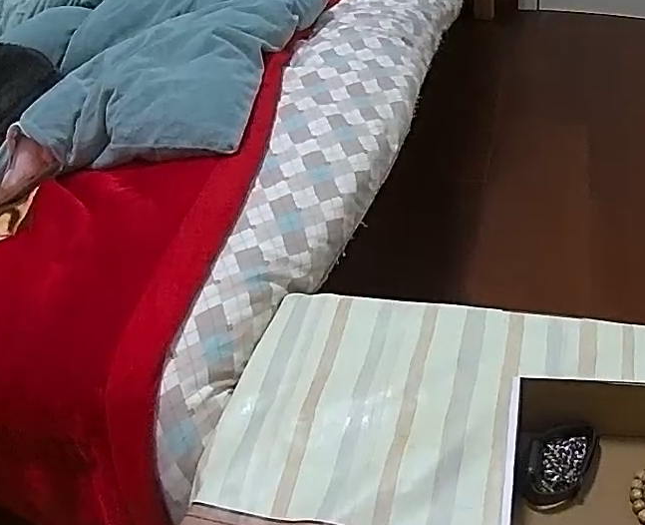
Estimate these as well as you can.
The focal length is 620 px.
How far is point (443,462) from where the picture was taken in meters? No need to be exact. Leave out the unit.

0.43

Depth reading at point (117,524) in meters? No need to be exact. Leave out the unit.

0.57

Quick one: depth of point (575,17) in meters? No need to be exact. Leave out the unit.

2.08

Which is nearest the camera out of point (211,338) and point (303,466)?

point (303,466)

Estimate, in the real 3D scene, the distance from point (443,462) to point (211,338). (Unit: meters) No need to be exact. Leave out the unit.

0.23

What's the depth to point (599,275) in meters? No need to be exact. Leave out the unit.

1.11

